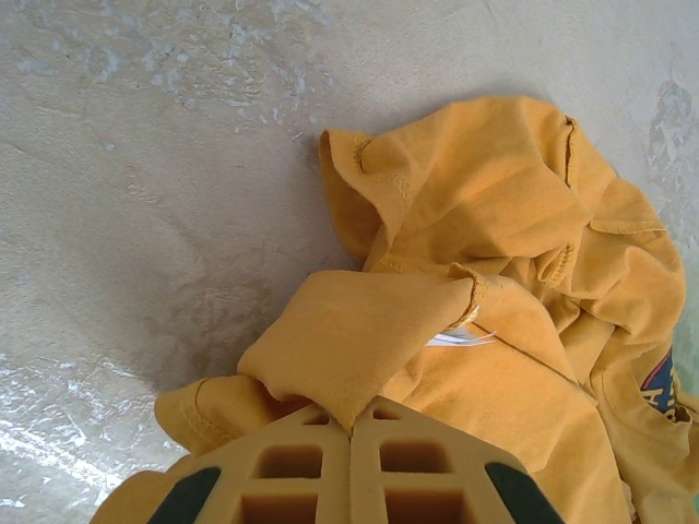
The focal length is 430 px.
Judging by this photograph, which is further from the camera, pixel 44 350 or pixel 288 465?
pixel 44 350

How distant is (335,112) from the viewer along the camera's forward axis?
190 millimetres

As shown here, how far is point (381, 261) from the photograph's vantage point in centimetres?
19.5

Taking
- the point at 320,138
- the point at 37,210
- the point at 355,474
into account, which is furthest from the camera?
the point at 320,138

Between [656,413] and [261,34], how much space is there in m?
0.38

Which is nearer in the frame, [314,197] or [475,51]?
[314,197]

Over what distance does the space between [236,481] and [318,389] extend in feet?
0.10

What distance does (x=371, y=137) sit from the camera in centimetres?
19.3

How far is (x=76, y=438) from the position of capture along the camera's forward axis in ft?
0.51

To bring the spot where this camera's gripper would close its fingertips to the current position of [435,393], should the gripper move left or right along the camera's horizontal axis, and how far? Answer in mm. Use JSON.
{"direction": "right", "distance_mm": 40}

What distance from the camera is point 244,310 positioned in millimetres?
181

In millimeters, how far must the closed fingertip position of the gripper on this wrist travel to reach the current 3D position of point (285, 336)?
28

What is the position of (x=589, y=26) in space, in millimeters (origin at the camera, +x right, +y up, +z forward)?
(158, 150, 272)

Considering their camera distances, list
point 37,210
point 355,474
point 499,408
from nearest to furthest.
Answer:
1. point 355,474
2. point 37,210
3. point 499,408

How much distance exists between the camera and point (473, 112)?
0.705 feet

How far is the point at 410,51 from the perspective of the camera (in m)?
0.20

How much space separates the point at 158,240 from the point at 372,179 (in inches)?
3.51

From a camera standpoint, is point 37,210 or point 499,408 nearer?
point 37,210

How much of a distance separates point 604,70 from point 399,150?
0.20 metres

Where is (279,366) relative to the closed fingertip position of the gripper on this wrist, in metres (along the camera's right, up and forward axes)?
(-0.017, 0.008, 0.009)

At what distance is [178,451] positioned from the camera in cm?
17.4

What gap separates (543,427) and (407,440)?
191 mm

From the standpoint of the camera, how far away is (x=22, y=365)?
0.14 metres

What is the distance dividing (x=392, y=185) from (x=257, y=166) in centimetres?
5.7

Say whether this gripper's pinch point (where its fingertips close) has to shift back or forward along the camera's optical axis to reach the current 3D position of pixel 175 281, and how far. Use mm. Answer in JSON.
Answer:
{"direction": "forward", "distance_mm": 71}

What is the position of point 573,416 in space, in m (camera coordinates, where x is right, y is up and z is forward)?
(0.131, -0.090, 0.242)

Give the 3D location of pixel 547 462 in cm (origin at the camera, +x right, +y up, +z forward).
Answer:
(11.7, -11.7, 24.3)
